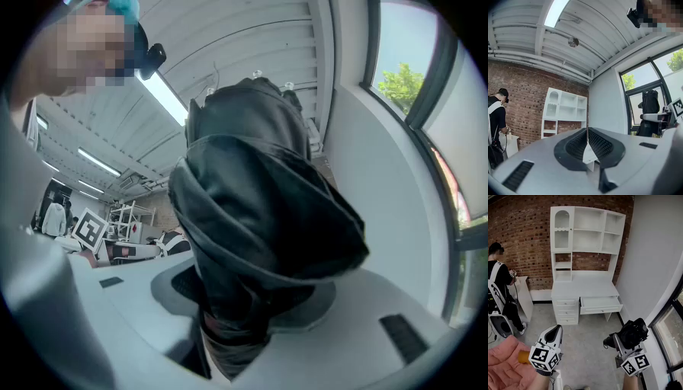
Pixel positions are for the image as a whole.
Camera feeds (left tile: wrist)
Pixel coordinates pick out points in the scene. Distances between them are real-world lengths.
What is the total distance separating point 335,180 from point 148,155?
3.56 metres

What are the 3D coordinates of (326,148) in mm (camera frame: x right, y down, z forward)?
(1304, -706, 1532)

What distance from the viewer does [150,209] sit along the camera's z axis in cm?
269.5

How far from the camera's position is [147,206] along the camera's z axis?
2.80 metres

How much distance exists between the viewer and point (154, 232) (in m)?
2.02

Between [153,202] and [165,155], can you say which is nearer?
[165,155]

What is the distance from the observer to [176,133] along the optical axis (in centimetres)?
163.6

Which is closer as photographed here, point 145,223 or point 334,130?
point 334,130

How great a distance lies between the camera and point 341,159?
1.14 meters

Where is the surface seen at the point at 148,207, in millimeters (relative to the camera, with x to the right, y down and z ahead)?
(-2806, 417, 2765)

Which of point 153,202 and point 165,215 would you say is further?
point 153,202

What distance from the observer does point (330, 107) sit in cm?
104.3

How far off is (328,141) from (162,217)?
3656mm

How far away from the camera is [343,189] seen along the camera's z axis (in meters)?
1.21

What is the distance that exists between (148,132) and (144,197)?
2576 millimetres

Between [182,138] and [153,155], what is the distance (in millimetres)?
961

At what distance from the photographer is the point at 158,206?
102.21 inches

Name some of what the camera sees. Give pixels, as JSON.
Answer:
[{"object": "umbrella", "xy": [259, 205]}]
